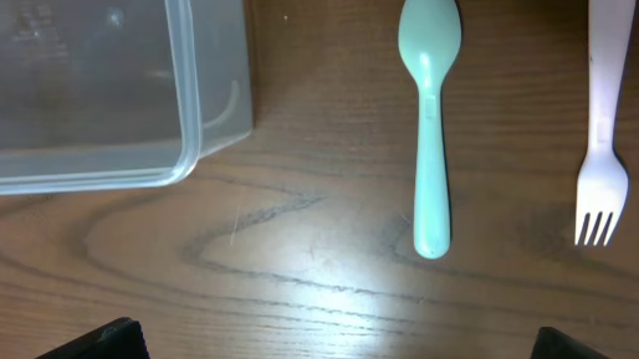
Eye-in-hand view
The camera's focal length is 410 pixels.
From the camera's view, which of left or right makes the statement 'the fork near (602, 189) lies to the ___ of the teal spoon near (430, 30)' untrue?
Left.
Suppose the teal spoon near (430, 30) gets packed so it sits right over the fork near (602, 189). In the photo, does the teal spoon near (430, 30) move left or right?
Right.
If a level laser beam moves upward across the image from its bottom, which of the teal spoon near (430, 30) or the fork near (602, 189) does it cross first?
The fork.
